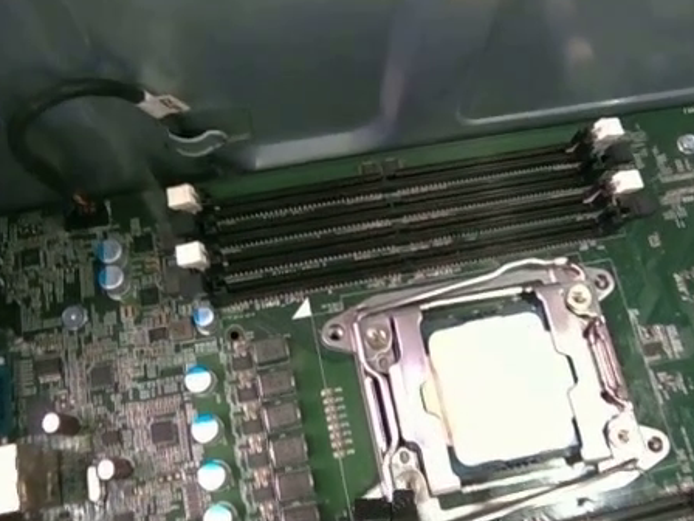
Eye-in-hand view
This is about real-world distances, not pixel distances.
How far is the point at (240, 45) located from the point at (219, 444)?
about 116 millimetres

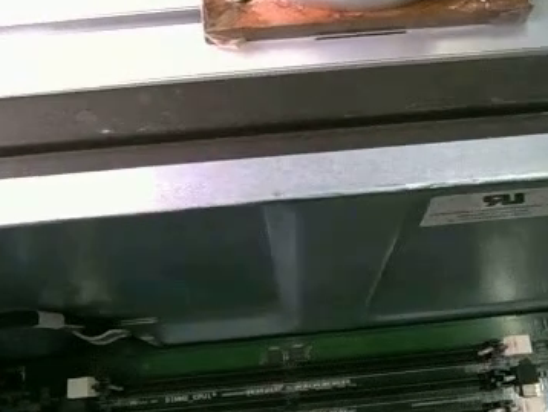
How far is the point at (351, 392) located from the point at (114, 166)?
about 154 millimetres

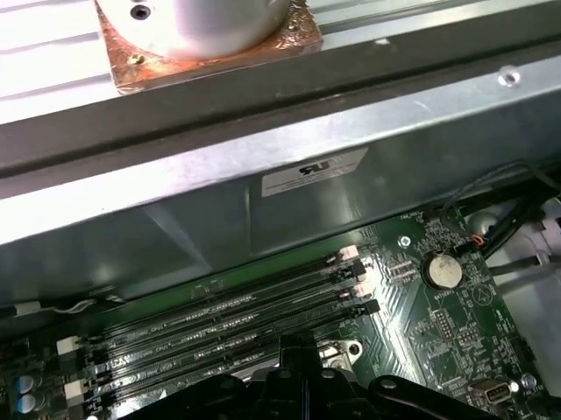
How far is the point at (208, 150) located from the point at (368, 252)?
about 167 millimetres

